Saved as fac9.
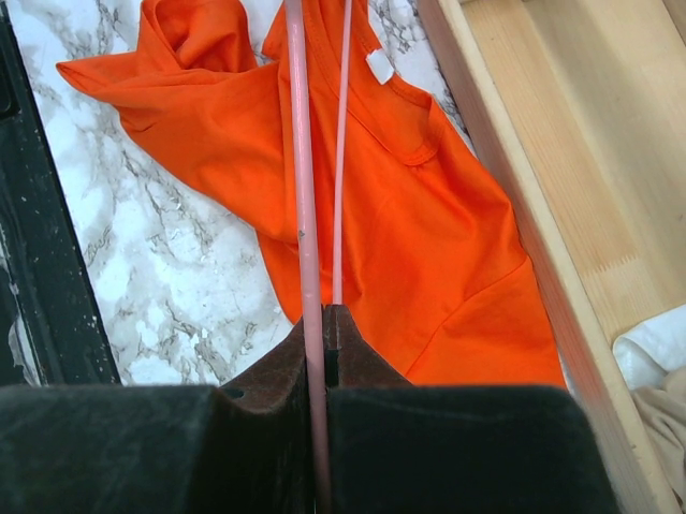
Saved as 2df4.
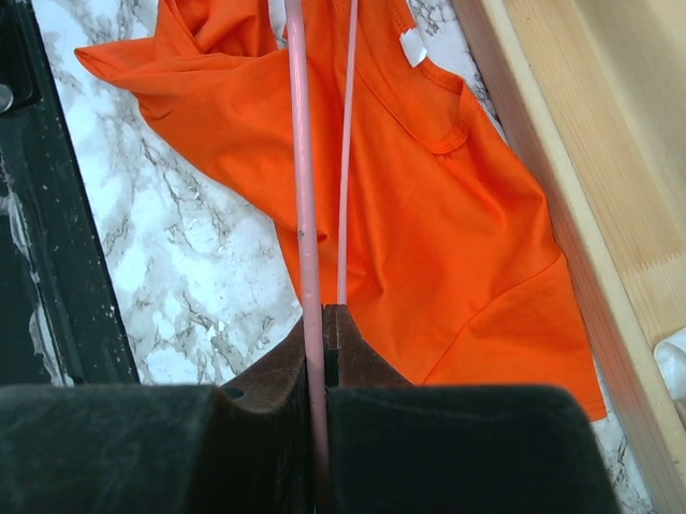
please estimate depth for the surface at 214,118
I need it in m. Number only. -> 0.333
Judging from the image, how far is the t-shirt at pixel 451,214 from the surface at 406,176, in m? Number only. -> 0.046
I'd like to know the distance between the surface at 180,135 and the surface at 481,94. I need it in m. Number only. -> 0.263
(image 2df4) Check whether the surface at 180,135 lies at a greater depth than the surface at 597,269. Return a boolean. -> True
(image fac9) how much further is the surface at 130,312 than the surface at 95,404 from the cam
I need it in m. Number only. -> 0.344
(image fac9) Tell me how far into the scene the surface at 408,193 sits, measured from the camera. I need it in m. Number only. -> 0.344
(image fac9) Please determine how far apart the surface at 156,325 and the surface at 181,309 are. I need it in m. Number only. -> 0.027
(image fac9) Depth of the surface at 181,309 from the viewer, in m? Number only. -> 0.376
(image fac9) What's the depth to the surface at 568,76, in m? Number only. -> 0.390
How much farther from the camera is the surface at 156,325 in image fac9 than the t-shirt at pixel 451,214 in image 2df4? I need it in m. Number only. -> 0.049
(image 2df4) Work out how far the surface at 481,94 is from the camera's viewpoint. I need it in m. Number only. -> 0.370
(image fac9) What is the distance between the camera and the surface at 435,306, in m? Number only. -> 0.349
